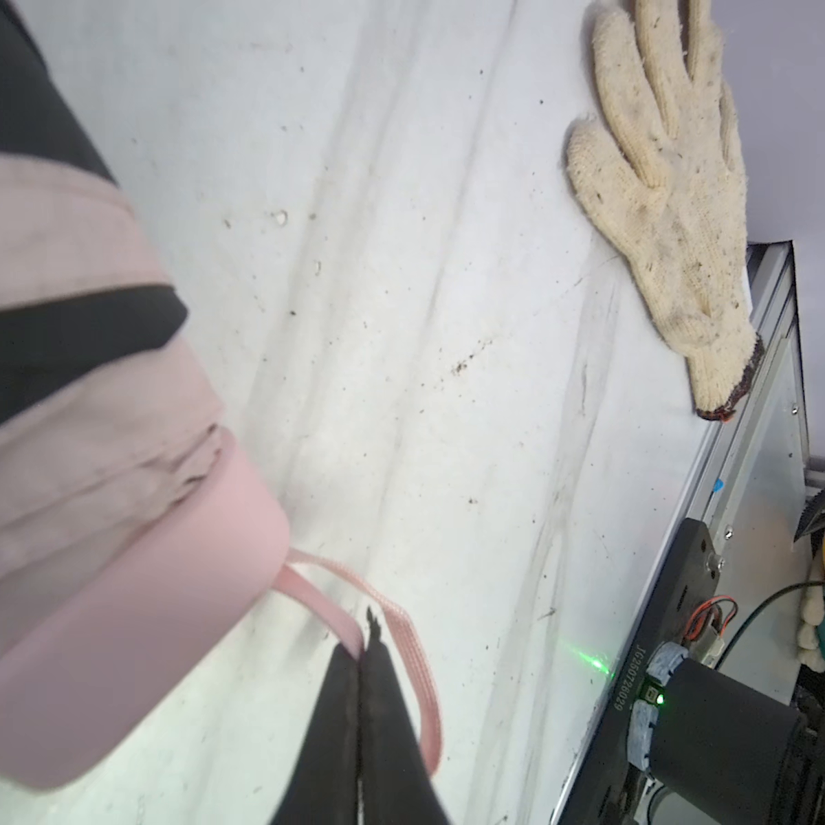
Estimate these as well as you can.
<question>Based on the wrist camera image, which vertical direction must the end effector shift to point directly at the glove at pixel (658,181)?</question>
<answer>up</answer>
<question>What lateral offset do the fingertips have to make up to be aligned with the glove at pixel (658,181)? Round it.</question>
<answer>right: 5 in</answer>
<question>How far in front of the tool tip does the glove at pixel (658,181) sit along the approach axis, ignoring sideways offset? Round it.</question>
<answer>6 in</answer>
